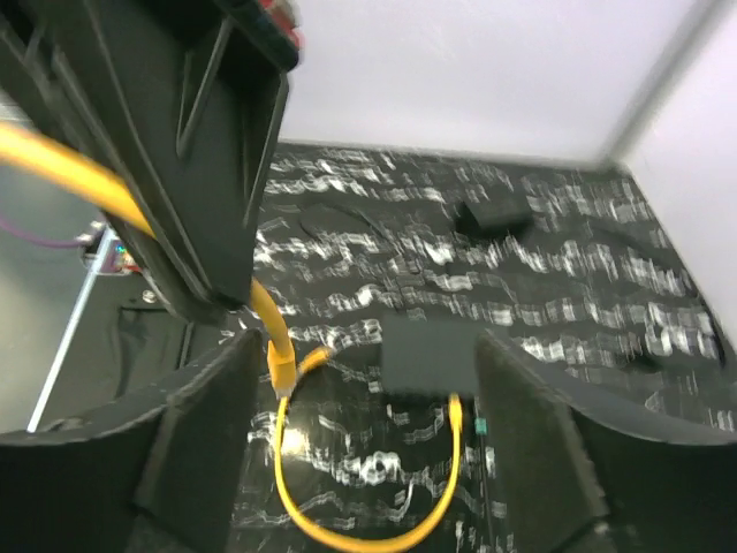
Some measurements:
Q: Which way is the small black box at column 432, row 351 from the gripper, left or right?
A: Right
Q: Let me know the depth of the small black box.
A: 535 millimetres
